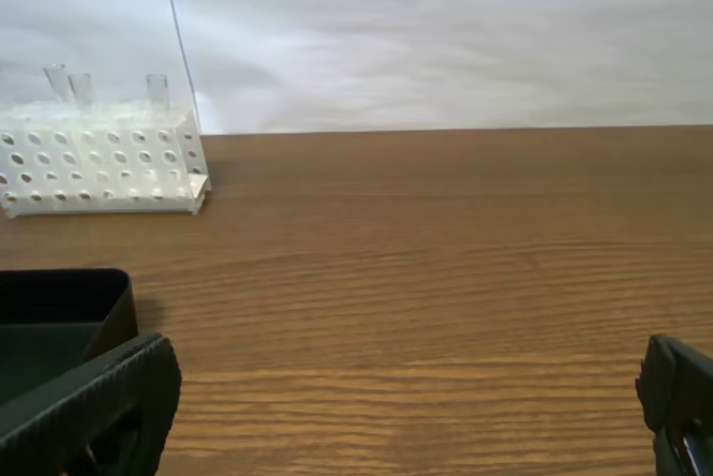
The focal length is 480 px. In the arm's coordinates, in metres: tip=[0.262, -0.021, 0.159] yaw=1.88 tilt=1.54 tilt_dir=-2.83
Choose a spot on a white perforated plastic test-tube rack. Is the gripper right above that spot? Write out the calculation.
White perforated plastic test-tube rack: pixel (85, 155)
Going straight down, the gripper lands: below the picture
Error right in the picture ≈ -0.294 m
Error up in the picture ≈ 0.316 m
Picture right, in the arm's axes = (cos(yaw), sin(yaw)) = (cos(1.88), sin(1.88)) = (-0.304, 0.953)
Picture up, in the arm's axes = (-sin(yaw), cos(yaw)) = (-0.953, -0.304)
Move = error right × picture right + error up × picture up = -0.294 × (-0.304, 0.953) + 0.316 × (-0.953, -0.304) = (-0.212, -0.376) m
New position = tip + move = (0.262, -0.021) + (-0.212, -0.376) = (0.050, -0.397) m
Length of the move = √((-0.212)² + (-0.376)²) = 0.432 m
Lined up (within 0.02 m)? 0.432 ≥ 0.02, so no
